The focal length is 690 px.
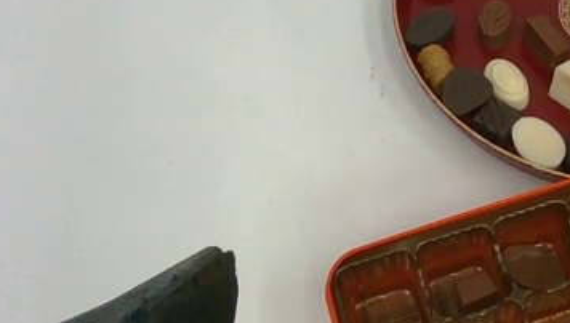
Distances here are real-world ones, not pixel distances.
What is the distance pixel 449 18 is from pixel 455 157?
3.93 inches

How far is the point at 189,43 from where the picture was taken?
1.710 ft

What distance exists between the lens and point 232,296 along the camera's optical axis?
0.504 ft

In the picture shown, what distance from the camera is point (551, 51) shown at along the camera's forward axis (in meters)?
0.42

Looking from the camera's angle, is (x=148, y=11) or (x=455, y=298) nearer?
(x=455, y=298)

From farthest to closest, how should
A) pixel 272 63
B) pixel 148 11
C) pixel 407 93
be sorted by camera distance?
pixel 148 11 > pixel 272 63 > pixel 407 93

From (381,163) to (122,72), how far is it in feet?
0.66

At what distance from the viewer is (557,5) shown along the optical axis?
18.14 inches

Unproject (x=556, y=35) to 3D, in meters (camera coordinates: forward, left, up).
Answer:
(0.427, -0.176, 0.083)

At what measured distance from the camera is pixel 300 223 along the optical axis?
431mm

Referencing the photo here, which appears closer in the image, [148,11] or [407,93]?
[407,93]

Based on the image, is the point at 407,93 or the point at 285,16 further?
the point at 285,16

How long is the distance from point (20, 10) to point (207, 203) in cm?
23.4

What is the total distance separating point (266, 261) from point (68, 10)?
0.26 meters

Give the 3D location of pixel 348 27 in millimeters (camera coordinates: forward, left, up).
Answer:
(498, -46, 95)

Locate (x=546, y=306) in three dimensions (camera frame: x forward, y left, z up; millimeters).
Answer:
(357, -142, -80)

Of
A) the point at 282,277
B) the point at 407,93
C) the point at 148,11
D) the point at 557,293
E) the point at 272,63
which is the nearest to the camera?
the point at 557,293

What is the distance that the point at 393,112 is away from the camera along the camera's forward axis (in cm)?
45.5

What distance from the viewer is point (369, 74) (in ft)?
1.55

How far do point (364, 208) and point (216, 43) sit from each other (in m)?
0.17

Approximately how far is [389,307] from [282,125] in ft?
0.50

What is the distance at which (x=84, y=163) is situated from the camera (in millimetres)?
489

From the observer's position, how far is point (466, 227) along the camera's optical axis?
353mm
